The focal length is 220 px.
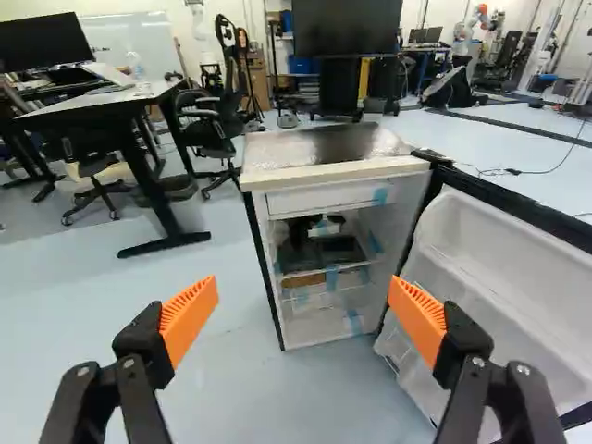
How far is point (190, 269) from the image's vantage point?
4.060 ft

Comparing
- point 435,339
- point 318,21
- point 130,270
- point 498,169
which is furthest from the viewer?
point 318,21

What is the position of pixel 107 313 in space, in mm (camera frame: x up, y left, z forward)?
(-382, 922, 1013)

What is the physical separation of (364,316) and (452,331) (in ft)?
2.92

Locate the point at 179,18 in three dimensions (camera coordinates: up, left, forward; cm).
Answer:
(333.5, 195.8, 333.8)

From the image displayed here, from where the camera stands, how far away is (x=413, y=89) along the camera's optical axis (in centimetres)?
544.9

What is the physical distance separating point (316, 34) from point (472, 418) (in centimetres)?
379.6

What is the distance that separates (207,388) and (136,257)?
95.3 centimetres

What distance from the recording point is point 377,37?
2873 mm

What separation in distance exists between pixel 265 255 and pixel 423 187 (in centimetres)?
41.2

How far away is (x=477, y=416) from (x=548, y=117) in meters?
6.51

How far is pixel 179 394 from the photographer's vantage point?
751 mm

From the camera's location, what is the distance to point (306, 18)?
2.75m

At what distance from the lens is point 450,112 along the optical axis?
4.36 m

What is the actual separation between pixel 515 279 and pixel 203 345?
100.5cm

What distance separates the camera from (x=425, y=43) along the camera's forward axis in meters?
4.88

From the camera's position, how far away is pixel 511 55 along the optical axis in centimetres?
570.9

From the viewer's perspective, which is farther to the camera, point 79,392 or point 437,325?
point 437,325

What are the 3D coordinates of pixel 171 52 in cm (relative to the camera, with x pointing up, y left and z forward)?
(283.2, 211.2, 341.2)

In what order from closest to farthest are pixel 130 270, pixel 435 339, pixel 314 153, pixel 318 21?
pixel 435 339 → pixel 314 153 → pixel 130 270 → pixel 318 21

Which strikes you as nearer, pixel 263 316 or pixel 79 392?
pixel 79 392

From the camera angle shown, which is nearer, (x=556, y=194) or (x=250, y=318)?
(x=250, y=318)

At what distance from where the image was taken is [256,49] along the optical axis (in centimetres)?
404.7
